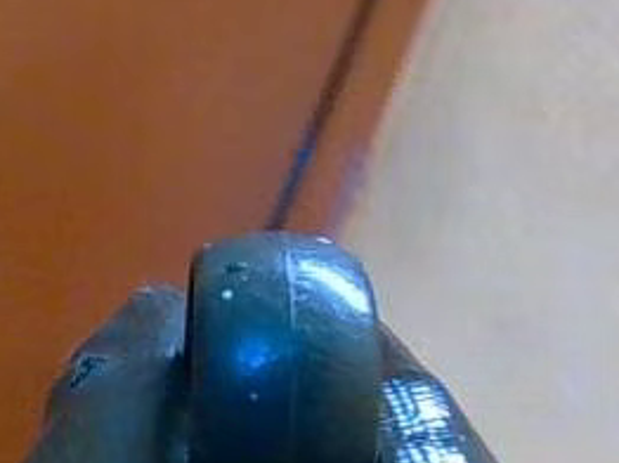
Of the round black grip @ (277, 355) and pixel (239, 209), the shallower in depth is the round black grip @ (277, 355).
